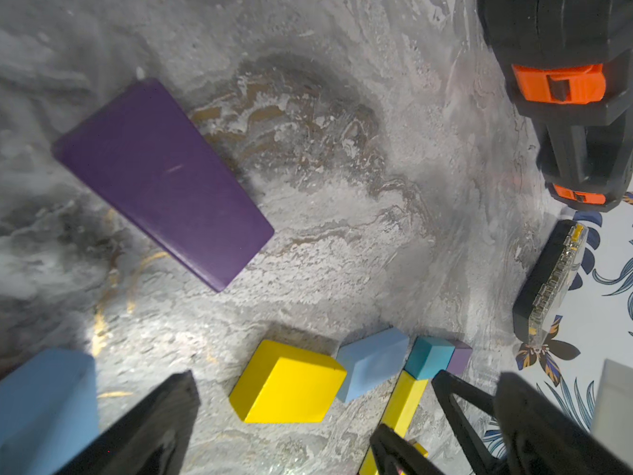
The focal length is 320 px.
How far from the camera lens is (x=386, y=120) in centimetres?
16.1

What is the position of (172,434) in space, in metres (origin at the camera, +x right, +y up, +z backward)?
(-0.038, -0.049, -0.093)

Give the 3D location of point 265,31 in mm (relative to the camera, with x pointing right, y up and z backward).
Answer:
(-17, 67, -108)

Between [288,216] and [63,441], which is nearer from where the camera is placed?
[63,441]

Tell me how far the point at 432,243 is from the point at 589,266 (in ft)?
2.077

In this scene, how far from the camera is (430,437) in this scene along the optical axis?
39.3 cm

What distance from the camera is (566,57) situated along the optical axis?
161mm

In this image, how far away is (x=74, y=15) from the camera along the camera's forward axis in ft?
0.262

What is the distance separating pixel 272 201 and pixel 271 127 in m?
0.028

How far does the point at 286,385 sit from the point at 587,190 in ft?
1.210

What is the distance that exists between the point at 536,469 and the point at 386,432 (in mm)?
132

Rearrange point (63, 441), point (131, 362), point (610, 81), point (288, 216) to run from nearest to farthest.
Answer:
point (63, 441) < point (131, 362) < point (288, 216) < point (610, 81)

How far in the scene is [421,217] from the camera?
21.5cm

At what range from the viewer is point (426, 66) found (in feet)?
0.548

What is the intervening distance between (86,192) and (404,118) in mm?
145

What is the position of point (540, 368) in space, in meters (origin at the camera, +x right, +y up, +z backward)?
(0.480, -0.260, -0.656)

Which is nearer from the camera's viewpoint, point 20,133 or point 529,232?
point 20,133

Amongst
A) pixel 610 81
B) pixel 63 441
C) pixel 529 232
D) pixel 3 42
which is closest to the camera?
pixel 3 42

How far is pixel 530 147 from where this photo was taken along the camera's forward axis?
1.029 ft

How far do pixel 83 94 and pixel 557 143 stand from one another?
0.327 meters

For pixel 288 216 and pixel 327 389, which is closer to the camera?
pixel 288 216

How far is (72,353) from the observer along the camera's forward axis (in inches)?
4.03

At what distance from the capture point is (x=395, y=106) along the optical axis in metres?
0.161
